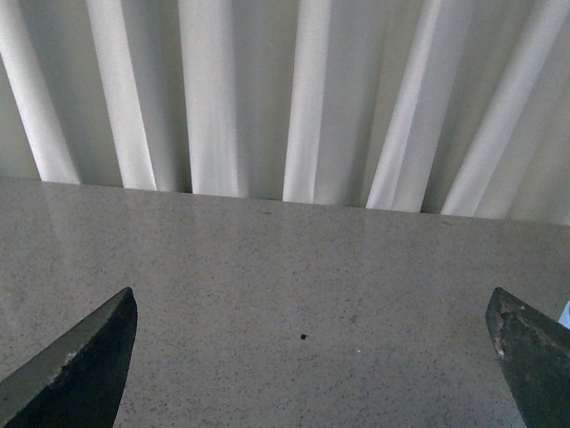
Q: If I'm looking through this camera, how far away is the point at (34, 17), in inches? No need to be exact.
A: 22 in
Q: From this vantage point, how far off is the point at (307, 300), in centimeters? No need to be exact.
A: 49 cm
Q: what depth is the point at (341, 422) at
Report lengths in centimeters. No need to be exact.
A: 36 cm
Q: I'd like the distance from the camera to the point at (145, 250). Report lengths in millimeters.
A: 562 mm
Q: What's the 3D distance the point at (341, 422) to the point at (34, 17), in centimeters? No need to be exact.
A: 63 cm
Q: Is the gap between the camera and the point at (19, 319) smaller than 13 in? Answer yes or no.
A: no
